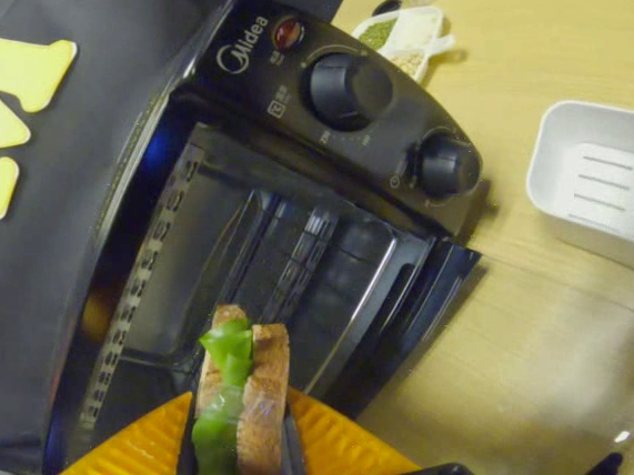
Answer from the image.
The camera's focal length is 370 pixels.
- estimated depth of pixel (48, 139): 0.427 m
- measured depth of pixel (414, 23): 0.318 m
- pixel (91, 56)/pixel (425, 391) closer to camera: pixel (425, 391)
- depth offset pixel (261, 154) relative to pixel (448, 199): -0.046 m
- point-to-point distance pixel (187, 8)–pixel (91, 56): 0.184 m
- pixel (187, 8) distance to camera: 0.454 m
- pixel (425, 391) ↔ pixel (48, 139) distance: 0.611 m
